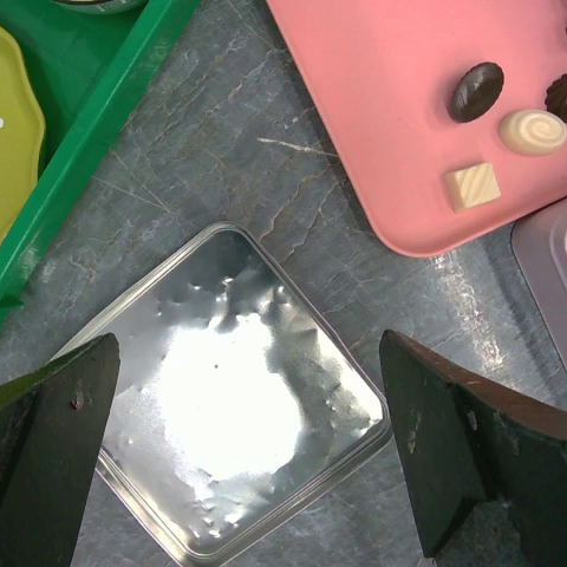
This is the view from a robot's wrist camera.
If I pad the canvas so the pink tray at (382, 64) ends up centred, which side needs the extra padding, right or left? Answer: Right
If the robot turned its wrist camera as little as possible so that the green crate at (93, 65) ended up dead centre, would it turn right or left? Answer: Left
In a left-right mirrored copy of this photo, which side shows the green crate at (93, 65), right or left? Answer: Right
